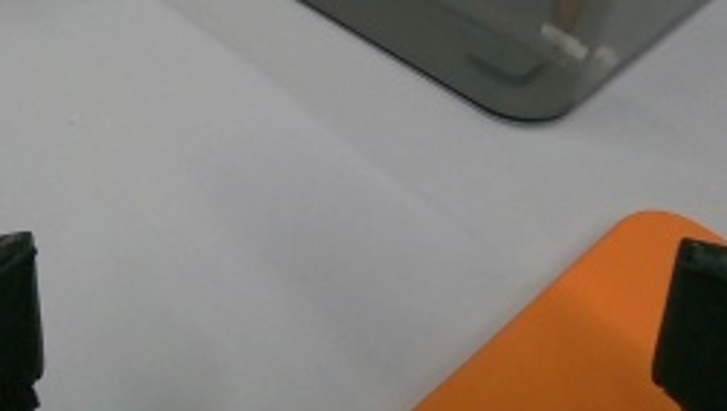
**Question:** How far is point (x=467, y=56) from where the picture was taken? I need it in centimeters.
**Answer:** 23.2 centimeters.

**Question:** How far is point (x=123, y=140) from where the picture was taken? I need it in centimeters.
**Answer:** 19.7 centimeters.

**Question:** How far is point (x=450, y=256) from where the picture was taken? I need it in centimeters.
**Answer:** 17.6 centimeters.

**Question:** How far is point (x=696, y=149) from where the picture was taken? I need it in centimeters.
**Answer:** 21.1 centimeters.

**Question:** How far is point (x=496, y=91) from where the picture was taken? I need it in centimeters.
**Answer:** 22.0 centimeters.

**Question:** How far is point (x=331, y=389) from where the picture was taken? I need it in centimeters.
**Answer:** 14.9 centimeters.

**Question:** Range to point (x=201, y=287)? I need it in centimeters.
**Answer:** 16.4 centimeters.

